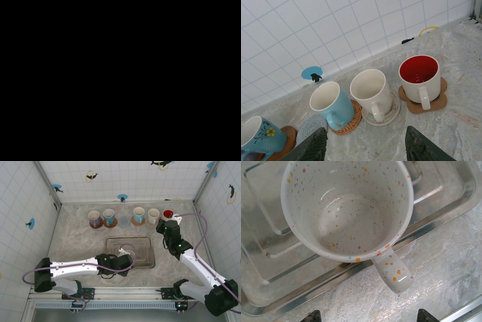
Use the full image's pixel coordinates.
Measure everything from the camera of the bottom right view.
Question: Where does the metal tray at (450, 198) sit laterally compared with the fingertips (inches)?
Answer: Right 4 inches

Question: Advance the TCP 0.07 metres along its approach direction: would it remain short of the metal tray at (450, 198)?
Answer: Yes

